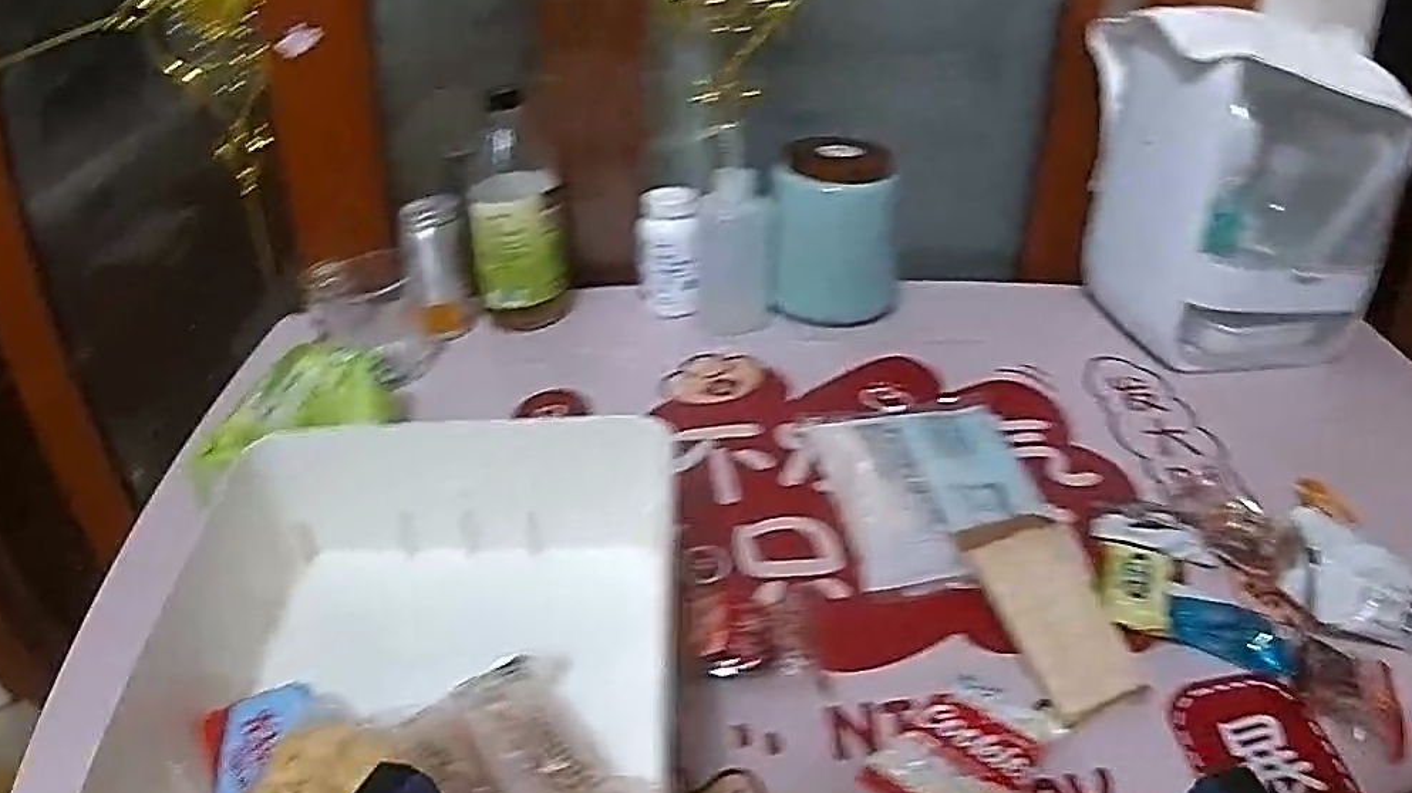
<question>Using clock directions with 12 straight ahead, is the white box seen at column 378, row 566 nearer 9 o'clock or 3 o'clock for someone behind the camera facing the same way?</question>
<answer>9 o'clock</answer>
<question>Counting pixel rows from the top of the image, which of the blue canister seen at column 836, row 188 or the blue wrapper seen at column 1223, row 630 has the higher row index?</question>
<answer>the blue wrapper</answer>
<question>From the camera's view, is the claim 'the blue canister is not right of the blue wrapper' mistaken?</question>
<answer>no</answer>
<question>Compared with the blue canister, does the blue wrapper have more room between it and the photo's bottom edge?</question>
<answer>no</answer>
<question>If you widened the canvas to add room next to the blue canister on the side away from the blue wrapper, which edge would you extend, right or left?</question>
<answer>left</answer>
